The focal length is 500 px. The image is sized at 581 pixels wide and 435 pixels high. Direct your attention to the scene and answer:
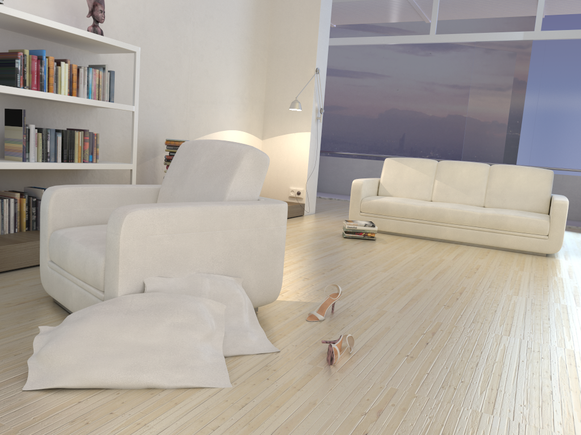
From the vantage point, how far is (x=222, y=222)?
2185 mm

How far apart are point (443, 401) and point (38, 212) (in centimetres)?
288

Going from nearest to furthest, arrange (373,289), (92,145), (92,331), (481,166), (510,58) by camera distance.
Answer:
(92,331)
(373,289)
(92,145)
(481,166)
(510,58)

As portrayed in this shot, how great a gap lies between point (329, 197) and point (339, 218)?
2.70 metres

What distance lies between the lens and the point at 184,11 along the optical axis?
16.7 feet

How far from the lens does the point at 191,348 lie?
1799 mm

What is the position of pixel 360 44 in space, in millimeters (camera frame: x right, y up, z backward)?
(1202, 2997, -8701)

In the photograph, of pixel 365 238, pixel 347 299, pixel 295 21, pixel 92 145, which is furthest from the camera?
pixel 295 21

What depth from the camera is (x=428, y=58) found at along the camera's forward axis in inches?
528

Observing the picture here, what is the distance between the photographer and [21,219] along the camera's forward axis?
11.0ft

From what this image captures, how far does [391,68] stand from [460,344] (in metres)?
11.9

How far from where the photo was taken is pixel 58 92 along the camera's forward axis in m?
3.47

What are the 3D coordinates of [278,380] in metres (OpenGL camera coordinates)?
(-0.04, -0.59, -1.83)

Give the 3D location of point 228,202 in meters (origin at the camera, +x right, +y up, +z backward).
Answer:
(-0.28, 0.07, -2.27)

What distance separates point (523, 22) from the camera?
14.3m

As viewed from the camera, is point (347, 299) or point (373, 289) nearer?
point (347, 299)

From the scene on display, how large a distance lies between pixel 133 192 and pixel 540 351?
85.7 inches

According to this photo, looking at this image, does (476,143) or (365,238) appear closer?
(365,238)

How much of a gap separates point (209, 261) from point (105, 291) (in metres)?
0.43

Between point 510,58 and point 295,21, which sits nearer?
point 295,21

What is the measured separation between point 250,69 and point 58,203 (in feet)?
14.1

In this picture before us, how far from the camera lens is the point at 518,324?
2692 mm

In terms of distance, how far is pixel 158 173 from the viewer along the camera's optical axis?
16.6 ft
